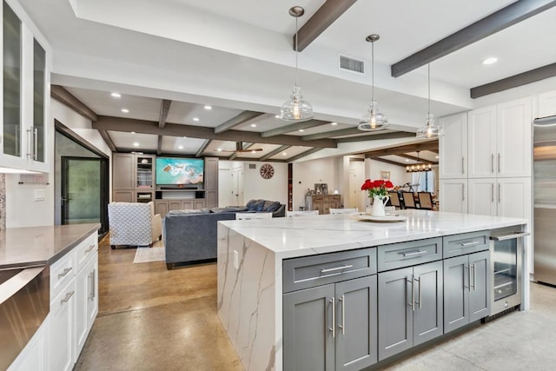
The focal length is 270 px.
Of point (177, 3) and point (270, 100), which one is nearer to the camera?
point (177, 3)

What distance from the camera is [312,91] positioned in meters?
3.37

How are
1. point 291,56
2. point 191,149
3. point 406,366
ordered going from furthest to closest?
point 191,149 > point 291,56 > point 406,366

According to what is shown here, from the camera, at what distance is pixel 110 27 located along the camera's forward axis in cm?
198

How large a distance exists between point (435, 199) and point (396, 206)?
1463 millimetres

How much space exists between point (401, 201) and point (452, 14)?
8.87 meters

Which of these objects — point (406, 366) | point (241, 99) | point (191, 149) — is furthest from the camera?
point (191, 149)

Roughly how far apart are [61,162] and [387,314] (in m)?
5.43

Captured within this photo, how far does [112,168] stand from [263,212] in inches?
247

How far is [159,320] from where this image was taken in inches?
102

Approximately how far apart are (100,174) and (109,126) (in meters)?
1.91

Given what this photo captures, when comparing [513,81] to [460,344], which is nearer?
[460,344]

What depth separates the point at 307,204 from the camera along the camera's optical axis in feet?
35.9

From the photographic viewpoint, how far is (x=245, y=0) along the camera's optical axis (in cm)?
211

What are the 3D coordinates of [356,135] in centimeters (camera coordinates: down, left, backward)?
(-131, -204, -698)

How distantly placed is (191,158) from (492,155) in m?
8.66

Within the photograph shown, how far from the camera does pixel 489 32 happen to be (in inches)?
93.0

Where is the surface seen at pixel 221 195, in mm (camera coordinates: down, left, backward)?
(378, 2250, -10648)

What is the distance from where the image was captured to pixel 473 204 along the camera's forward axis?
409 cm

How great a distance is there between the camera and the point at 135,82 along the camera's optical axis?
8.54ft

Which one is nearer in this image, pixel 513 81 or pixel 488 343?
pixel 488 343

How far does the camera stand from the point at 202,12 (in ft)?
7.32

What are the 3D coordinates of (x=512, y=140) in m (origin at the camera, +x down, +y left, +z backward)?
(-0.61, -3.17, -3.64)
